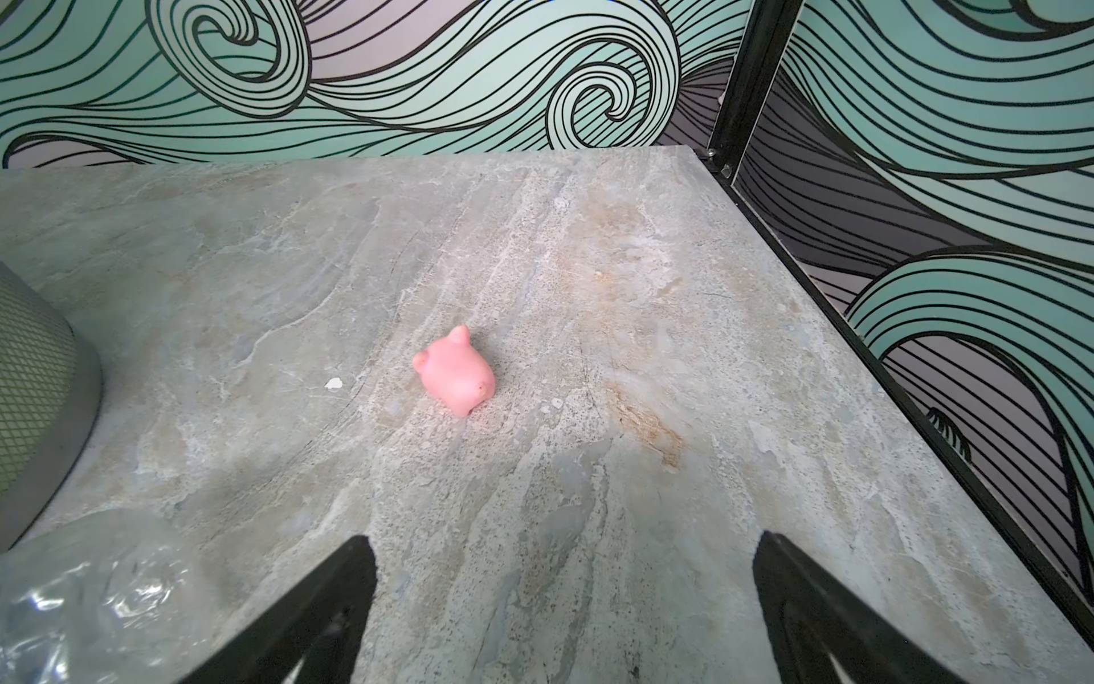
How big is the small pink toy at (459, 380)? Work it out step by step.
True span ≈ 3.9 cm
Endpoints: (436, 340), (475, 408)
Span in the image = √((475 - 436)² + (408 - 340)²) = 78 px
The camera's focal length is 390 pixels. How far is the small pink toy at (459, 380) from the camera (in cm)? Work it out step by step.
Depth = focal length × true span / span in the image = 390 × 3.9 / 78 = 19.5 cm
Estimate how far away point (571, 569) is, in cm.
16.1
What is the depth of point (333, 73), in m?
0.350
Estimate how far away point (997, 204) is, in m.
0.228
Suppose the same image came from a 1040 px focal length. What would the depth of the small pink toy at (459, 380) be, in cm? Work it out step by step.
Depth = focal length × true span / span in the image = 1040 × 3.9 / 78 = 52.0 cm
